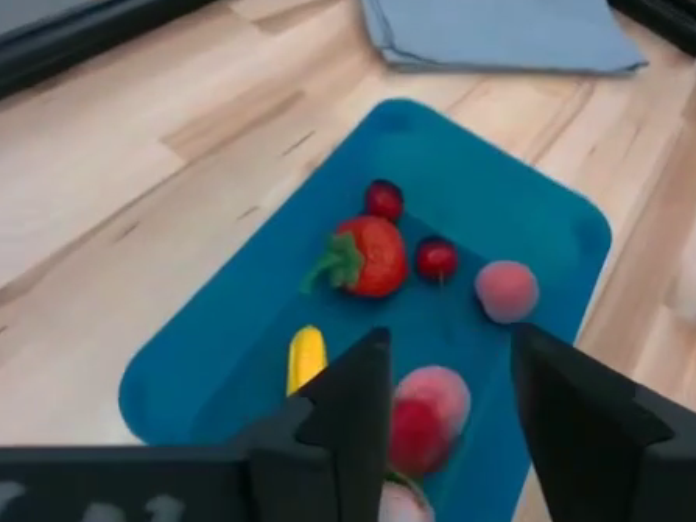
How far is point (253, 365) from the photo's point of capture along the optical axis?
233 mm

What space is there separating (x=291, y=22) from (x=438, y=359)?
0.862 feet

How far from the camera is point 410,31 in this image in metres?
0.36

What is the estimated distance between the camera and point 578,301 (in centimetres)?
21.4

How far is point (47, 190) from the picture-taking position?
0.27 metres

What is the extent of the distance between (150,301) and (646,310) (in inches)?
10.74

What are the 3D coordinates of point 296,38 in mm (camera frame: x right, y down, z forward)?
(-35, -156, 358)

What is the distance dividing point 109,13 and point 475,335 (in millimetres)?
287

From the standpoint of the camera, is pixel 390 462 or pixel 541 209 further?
pixel 541 209

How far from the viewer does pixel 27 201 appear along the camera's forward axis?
10.29 inches

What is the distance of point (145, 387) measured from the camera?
0.553ft

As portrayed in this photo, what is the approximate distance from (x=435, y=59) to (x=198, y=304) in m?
0.27

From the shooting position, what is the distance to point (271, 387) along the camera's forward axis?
230 mm

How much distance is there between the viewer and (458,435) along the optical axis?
0.686 feet

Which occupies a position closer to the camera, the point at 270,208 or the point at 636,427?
the point at 636,427

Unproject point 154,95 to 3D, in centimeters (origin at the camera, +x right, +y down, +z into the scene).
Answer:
(-11.3, -9.7, 31.0)

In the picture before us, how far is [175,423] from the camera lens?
0.19 metres

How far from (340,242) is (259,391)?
0.08m

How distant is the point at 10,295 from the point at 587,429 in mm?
248

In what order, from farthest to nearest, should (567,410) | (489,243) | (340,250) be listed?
(489,243) > (340,250) > (567,410)

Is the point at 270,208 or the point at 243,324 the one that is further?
the point at 270,208

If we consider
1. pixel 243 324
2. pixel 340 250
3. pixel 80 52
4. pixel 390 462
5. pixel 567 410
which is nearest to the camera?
pixel 567 410

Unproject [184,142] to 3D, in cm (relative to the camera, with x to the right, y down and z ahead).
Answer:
(-9.1, -6.7, 29.5)
